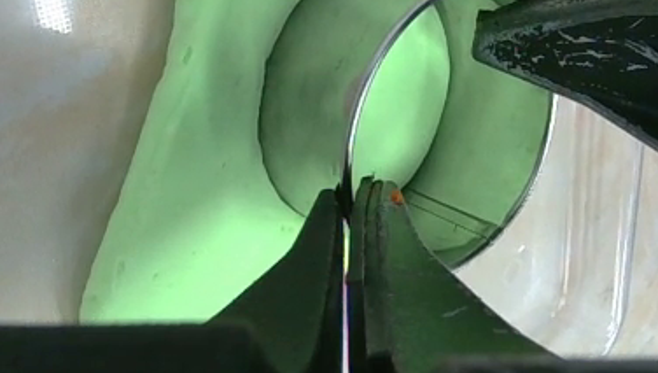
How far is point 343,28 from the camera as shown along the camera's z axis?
0.485ft

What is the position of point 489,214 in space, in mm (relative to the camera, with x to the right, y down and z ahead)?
(38, 6, 181)

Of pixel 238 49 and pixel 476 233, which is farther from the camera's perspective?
pixel 476 233

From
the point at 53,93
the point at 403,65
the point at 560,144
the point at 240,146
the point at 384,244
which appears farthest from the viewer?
the point at 560,144

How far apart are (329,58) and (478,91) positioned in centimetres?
5.7

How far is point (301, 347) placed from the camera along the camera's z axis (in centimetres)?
7.5

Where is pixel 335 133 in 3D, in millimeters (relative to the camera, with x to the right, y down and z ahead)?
(1, -10, 140)

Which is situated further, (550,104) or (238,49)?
(550,104)

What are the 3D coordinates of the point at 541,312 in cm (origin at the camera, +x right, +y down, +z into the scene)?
(8.3, 4.8, 29.7)

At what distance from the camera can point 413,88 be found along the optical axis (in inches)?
7.39

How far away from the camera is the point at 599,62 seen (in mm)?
156

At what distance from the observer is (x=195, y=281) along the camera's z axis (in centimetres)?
16.4

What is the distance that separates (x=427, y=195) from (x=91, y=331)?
0.531 feet

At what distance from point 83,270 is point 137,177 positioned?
0.02 m

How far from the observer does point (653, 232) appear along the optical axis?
348 mm

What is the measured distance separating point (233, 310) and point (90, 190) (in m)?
0.07

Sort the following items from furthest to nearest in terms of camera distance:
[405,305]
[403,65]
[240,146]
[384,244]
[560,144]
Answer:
[560,144] → [403,65] → [240,146] → [384,244] → [405,305]

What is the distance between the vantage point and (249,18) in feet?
0.49

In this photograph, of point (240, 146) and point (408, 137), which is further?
point (408, 137)

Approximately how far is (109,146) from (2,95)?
0.02m

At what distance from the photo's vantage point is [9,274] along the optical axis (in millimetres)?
142

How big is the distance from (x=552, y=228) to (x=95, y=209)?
0.597ft

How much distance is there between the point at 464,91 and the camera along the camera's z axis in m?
0.19
